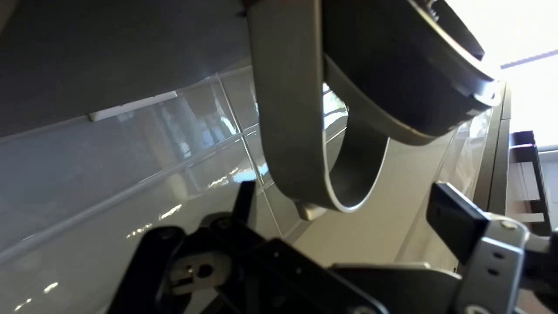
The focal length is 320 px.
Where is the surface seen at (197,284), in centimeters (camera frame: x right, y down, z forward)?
(-3.0, 4.5, 11.4)

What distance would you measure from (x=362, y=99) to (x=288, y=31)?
4.3cm

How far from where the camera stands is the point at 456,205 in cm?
13.4

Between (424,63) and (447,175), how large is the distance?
0.54m

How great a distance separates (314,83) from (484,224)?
0.09 meters

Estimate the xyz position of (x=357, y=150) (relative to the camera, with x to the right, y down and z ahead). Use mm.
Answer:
(54, -5, 227)

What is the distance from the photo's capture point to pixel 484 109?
0.440 ft

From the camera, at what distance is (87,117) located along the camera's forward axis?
0.35 m

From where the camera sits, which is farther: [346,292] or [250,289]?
[250,289]

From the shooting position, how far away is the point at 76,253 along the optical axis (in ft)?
1.09

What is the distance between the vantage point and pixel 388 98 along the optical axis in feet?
0.45

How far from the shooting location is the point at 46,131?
0.32 metres

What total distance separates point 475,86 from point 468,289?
0.08 metres

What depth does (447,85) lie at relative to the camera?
12.5cm

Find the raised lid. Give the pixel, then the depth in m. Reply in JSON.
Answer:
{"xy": [401, 74], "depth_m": 0.127}

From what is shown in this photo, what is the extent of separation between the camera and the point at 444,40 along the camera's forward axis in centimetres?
11.8

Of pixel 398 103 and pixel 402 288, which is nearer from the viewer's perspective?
pixel 402 288

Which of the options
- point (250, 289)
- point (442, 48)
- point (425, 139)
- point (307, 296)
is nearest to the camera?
point (307, 296)
